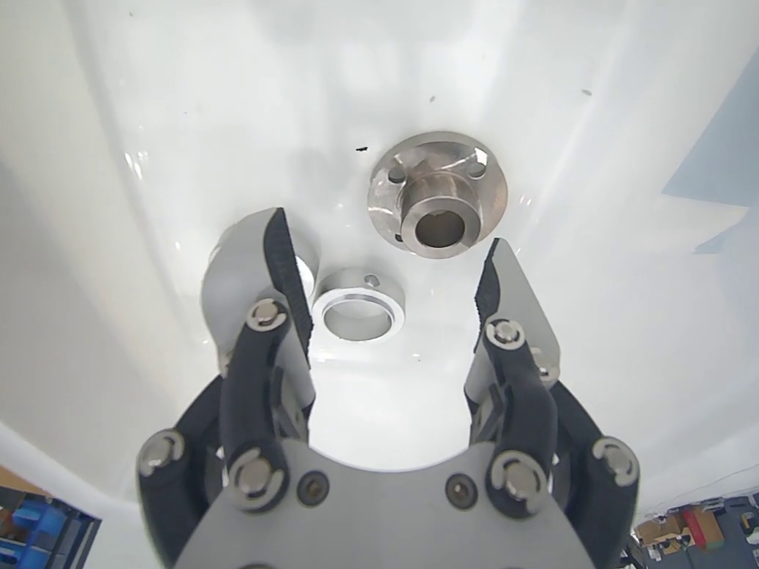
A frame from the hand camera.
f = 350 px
From the flanged metal hub at (437, 194), how far is the white plastic tray at (150, 74)?
1) 4.2 inches 2) 2.0 inches 3) 1.0 inches
1
Guess how far the flanged metal hub at (437, 194) is from the lens.
1) 1.2 inches 2) 0.6 inches 3) 4.8 inches 4) 2.4 inches
3
Estimate the camera's range to the white plastic tray at (150, 74).
1) 20.6 inches 2) 4.6 inches 3) 2.2 inches 4) 9.7 inches
2
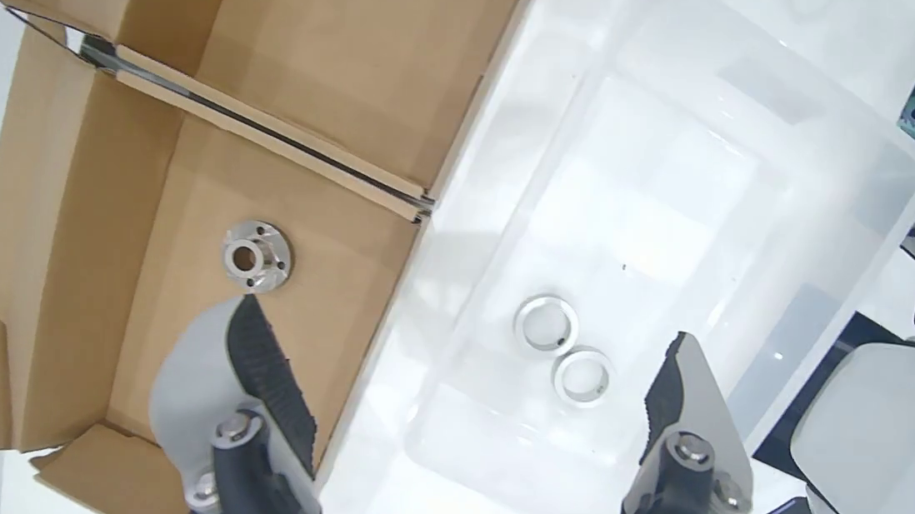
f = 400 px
From the flanged metal hub at (257, 257), how far is the cardboard divider at (264, 132)?
1) 3.7 inches 2) 2.3 inches
1
Guess how far the flanged metal hub at (257, 257) is from the lens.
1) 11.5 inches 2) 20.9 inches 3) 3.5 inches 4) 6.3 inches
1
Estimate the camera's range to the cardboard divider at (264, 132).
1) 2.4 inches 2) 9.2 inches 3) 4.8 inches 4) 1.3 inches
2
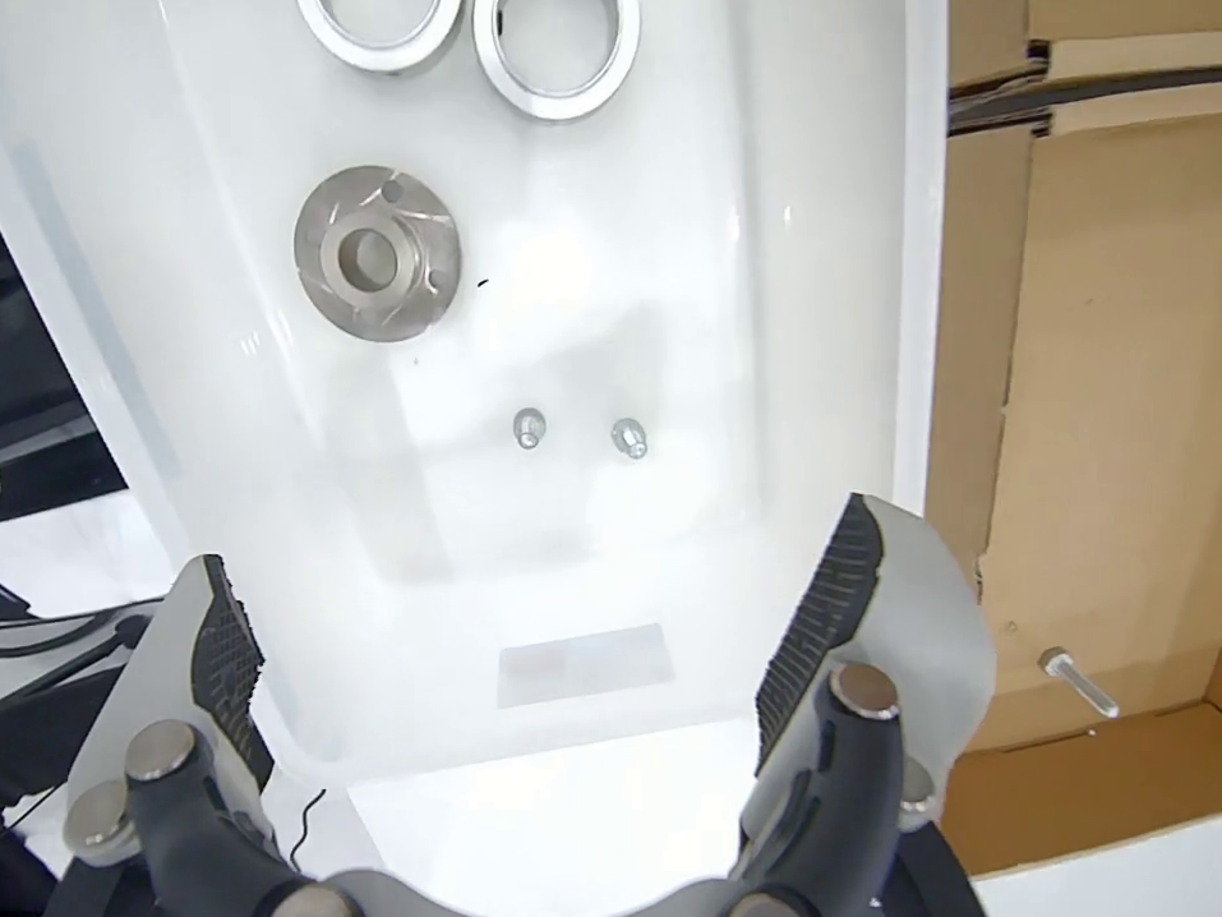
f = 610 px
From the flanged hub at (377, 253), how far is the bolt at (1077, 680)?
1) 37.3 inches 2) 9.0 inches 3) 14.5 inches 4) 23.3 inches
3
Guess how far the flanged hub at (377, 253) is from the lens.
1) 7.7 inches 2) 4.8 inches
1
Estimate the camera's range to the bolt at (1077, 680).
1) 21.5 inches 2) 11.1 inches
2
